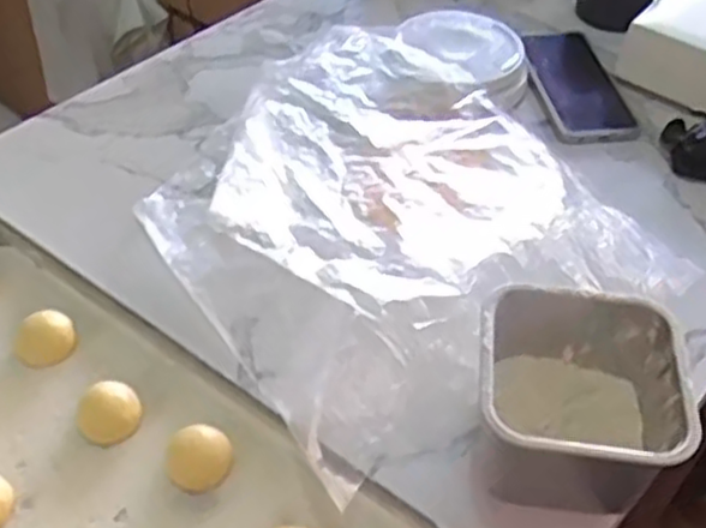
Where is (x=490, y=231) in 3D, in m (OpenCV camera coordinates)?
(0.099, -0.024, 0.604)

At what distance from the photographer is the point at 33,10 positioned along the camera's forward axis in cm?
157.1

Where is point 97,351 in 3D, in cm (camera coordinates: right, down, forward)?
(-17.8, 6.1, 58.3)

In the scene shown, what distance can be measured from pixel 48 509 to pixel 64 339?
0.407 ft

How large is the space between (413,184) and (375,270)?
0.113m

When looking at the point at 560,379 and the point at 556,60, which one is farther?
the point at 556,60

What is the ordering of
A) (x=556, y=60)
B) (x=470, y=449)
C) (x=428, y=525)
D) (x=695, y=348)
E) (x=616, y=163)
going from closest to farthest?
(x=428, y=525)
(x=470, y=449)
(x=695, y=348)
(x=616, y=163)
(x=556, y=60)

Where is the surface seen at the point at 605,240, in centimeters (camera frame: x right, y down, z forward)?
(19.3, -1.8, 64.4)

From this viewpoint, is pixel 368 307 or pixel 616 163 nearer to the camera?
pixel 368 307

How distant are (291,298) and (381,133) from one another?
0.602 ft

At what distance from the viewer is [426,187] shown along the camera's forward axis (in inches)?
25.65

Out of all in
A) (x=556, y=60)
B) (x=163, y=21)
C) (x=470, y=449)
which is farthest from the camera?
(x=163, y=21)

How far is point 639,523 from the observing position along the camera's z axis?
1225 millimetres

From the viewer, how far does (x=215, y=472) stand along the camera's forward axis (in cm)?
51.9

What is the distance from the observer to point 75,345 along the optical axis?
58.5 cm

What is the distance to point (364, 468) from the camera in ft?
1.734

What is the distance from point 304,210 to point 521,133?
0.215 meters

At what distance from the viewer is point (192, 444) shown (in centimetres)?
51.7

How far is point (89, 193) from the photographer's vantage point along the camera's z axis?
0.705 m

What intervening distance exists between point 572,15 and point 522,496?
598 millimetres

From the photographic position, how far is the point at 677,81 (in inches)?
31.58

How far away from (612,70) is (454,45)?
0.527ft

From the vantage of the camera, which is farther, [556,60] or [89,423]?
[556,60]
